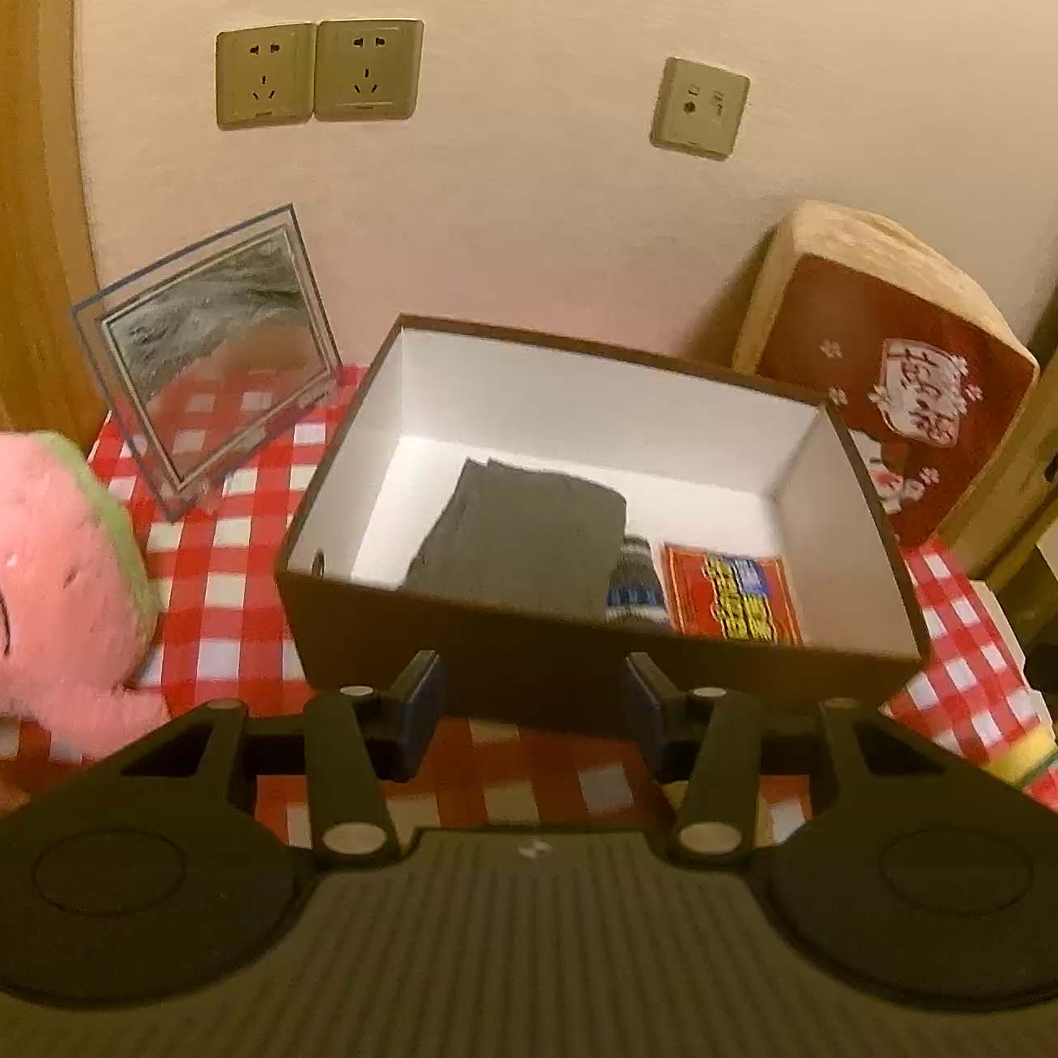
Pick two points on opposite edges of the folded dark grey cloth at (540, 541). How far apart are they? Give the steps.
True size ~ 13.7 cm
Edge pixels: (434, 523), (622, 556)
Apparent size = sqrt((622 - 434)**2 + (556 - 523)**2) = 191 px
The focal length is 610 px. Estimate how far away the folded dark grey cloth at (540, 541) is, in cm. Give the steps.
Distance from the camera = focal length * true size / apparent size = 610 * 13.7 / 191 = 43.8 cm
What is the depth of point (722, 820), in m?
0.06
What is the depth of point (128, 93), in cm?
33.2
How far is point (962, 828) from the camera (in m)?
0.05
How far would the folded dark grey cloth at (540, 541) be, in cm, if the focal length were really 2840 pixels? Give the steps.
Distance from the camera = focal length * true size / apparent size = 2840 * 13.7 / 191 = 203.7 cm
